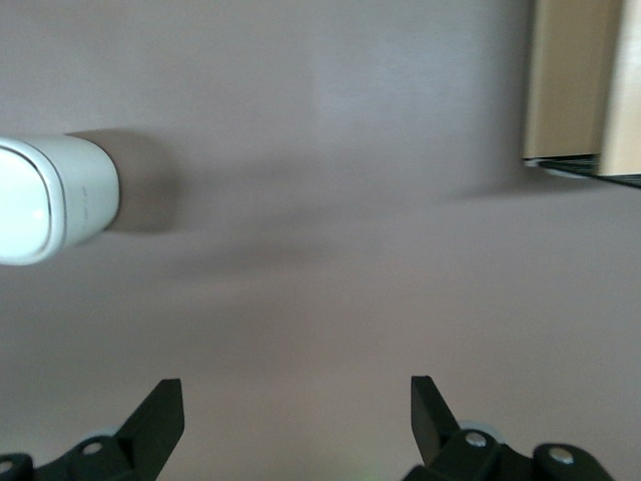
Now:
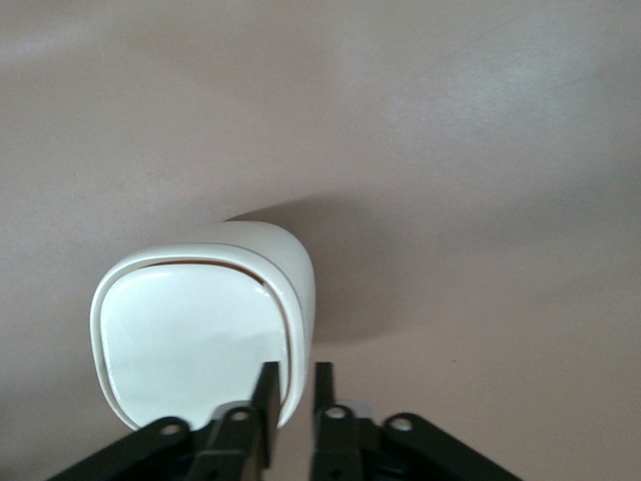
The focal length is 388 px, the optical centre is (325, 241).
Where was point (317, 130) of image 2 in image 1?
[125, 82]
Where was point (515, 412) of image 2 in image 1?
[254, 299]
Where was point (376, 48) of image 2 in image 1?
[165, 31]
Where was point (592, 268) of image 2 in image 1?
[304, 206]
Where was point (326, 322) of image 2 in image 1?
[129, 218]
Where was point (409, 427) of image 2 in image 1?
on the gripper
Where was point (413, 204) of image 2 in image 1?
[188, 144]
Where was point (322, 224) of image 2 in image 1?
[127, 149]
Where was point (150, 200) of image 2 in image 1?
[6, 111]
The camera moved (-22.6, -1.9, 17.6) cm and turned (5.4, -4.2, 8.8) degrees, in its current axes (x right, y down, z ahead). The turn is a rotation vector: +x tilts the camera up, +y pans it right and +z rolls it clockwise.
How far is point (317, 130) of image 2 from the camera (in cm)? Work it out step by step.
Same point in image 1: (125, 82)
Lens distortion: small
With the camera's turn undone = (125, 82) rotated by (-5.4, 4.2, -8.8) degrees = (147, 156)
Disparity in x = 147 - 317 = -170 px
Pixels from centre = 147 - 325 = -178 px
Depth = (focal length * move right - pixels from centre * move ahead) / disparity = (388 * (-22.6) - (-178) * 17.6) / (-170) = (-8768.8 - (-3132.8)) / (-170) = -5636 / (-170) = 33.2 cm
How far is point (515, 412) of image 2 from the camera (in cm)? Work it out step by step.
Same point in image 1: (254, 299)
Lens distortion: small
With the camera's turn undone = (254, 299) rotated by (-5.4, 4.2, -8.8) degrees = (294, 344)
Disparity in x = 294 - 515 = -221 px
Pixels from centre = 294 - 325 = -31 px
Depth = (focal length * move right - pixels from centre * move ahead) / disparity = (388 * (-22.6) - (-31) * 17.6) / (-221) = (-8768.8 - (-545.6)) / (-221) = -8223.2 / (-221) = 37.2 cm
